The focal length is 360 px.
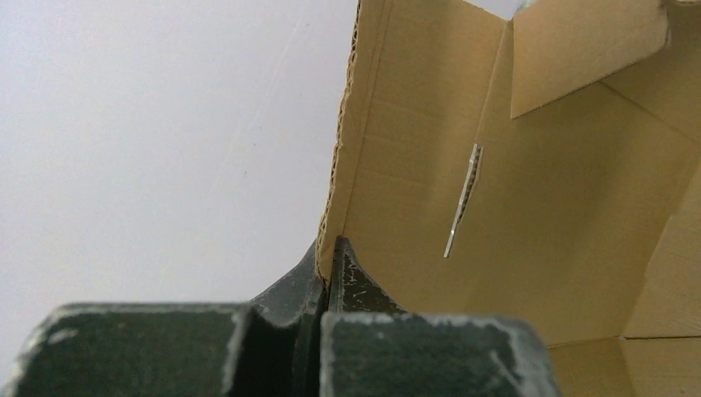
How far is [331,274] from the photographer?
100 millimetres

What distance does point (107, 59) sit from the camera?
365mm

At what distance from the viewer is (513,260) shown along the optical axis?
10.60 inches

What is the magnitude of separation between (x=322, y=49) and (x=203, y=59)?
0.459ft

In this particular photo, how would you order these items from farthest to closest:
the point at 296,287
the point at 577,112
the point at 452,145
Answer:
1. the point at 577,112
2. the point at 452,145
3. the point at 296,287

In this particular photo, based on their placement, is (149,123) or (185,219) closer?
(149,123)

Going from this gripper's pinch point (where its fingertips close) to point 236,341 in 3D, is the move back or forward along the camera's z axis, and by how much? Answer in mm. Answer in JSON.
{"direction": "back", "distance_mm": 117}

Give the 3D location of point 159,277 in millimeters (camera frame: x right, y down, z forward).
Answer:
(-236, 95, 441)

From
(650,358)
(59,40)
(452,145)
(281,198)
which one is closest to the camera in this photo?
(452,145)

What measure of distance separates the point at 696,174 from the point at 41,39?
61.5 centimetres

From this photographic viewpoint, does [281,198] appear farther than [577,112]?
Yes

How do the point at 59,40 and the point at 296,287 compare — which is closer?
the point at 296,287

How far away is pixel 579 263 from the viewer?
0.295 meters

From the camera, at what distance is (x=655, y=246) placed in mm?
315

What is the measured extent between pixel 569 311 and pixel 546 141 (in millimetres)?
162

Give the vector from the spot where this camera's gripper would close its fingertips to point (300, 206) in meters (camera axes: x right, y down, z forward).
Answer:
(-0.062, -0.010, 0.350)

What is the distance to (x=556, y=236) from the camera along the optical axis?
10.94 inches

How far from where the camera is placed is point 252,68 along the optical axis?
41.0 centimetres

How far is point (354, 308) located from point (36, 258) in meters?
0.471

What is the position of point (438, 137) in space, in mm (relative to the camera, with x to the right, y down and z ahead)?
(54, -38, 218)

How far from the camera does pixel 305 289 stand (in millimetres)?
89

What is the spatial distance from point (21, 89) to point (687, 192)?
2.061ft

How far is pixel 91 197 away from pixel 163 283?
13.1 cm

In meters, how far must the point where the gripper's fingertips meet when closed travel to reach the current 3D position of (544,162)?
0.181

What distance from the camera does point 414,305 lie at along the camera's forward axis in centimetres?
24.4

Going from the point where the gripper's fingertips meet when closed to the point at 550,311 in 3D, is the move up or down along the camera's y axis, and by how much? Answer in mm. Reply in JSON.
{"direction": "down", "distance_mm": 76}

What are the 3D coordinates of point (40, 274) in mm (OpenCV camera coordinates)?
(-347, 82, 396)
